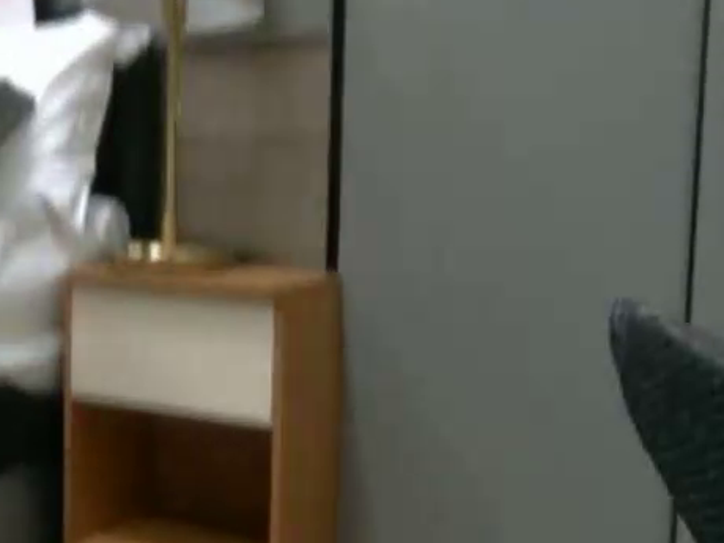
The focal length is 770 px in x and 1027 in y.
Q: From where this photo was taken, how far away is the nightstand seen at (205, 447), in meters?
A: 1.41 m
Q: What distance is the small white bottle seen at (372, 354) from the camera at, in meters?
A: The camera can't see the small white bottle from here.
